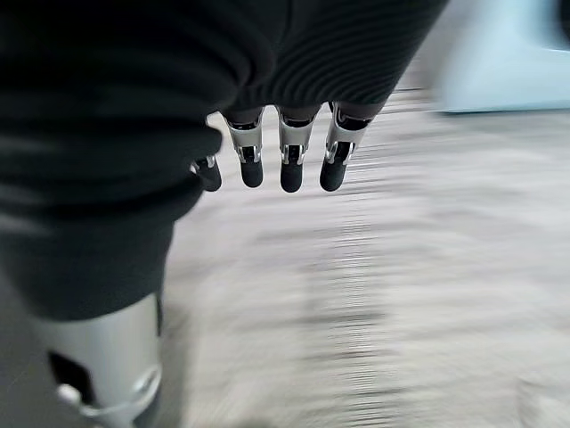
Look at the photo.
(1) distance camera pixel [249, 73]
(A) 3.9 centimeters (B) 6.9 centimeters
Solution: B
(2) How far is pixel [383, 269] from me, looking through this camera?
(A) 62.4 centimeters (B) 6.8 centimeters (C) 29.9 centimeters (D) 14.3 centimeters
Solution: A
(3) depth check: pixel [367, 372] beyond pixel [386, 179]?
(A) No (B) Yes
Solution: A
(4) In this picture, how far from the camera is pixel [242, 129]?
(A) 7.8 centimeters (B) 13.5 centimeters
Solution: B
(5) Along the viewing direction, how far away is pixel [381, 292]?
(A) 25.2 centimeters (B) 60.1 centimeters (C) 38.9 centimeters
Solution: B
